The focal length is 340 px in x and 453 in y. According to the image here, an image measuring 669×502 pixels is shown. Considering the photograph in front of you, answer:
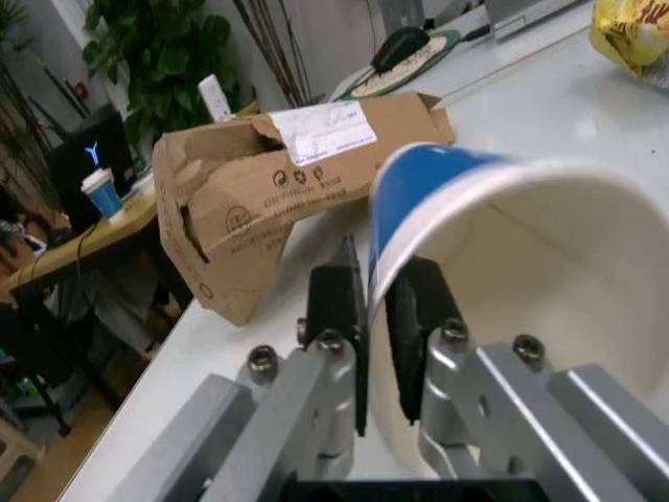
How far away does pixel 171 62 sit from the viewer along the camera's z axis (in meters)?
2.17

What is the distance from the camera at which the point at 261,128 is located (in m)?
0.24

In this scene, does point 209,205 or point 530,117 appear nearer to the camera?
point 209,205

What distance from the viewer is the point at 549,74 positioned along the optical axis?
31.7cm

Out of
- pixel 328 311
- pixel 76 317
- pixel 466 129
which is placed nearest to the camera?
pixel 328 311

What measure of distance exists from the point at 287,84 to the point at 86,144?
134.7 centimetres

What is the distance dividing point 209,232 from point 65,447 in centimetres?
234.5

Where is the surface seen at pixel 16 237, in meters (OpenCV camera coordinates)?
(-1.581, -0.050, 1.668)

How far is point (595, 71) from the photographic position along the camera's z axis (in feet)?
0.92

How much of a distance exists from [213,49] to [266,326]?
8.131ft

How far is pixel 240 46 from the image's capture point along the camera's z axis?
8.645ft

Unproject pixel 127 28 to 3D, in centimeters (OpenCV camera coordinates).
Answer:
(-130.6, -106.2, 212.8)

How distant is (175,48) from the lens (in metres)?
2.21

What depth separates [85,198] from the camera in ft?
4.38

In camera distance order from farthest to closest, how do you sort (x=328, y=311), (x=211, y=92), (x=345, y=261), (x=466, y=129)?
(x=211, y=92), (x=466, y=129), (x=345, y=261), (x=328, y=311)

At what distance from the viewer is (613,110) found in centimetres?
23.5

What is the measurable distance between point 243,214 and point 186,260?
5.2 centimetres

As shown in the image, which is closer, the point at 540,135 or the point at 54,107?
the point at 540,135

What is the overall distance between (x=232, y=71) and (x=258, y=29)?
368 mm

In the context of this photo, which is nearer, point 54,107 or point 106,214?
point 106,214

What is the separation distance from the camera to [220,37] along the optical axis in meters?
2.34

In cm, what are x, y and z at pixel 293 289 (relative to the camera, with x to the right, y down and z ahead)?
(-3.1, 2.2, 27.0)

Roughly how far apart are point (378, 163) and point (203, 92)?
52.97 inches
